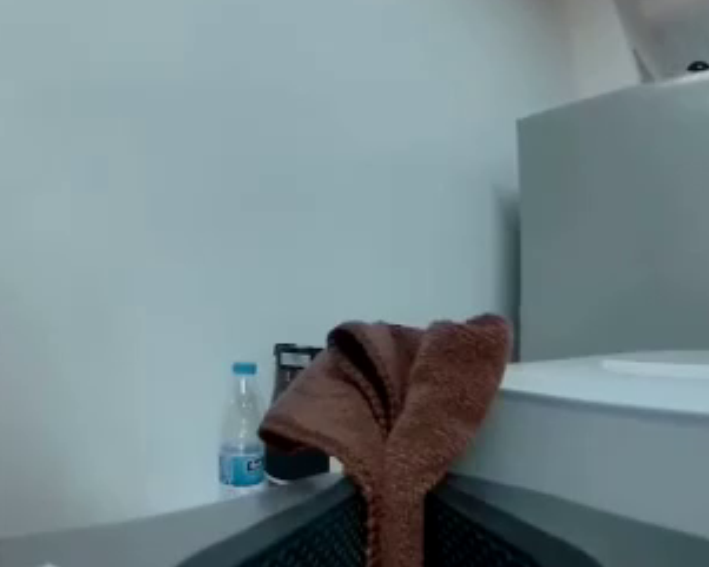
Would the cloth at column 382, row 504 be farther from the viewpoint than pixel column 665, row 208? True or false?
False

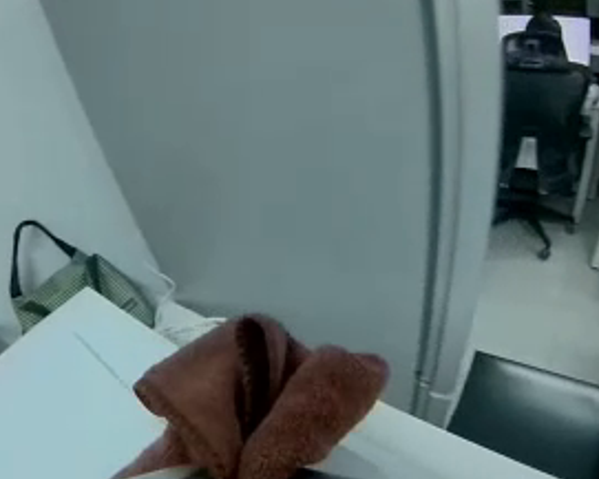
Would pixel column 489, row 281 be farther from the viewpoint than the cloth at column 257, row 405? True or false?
True

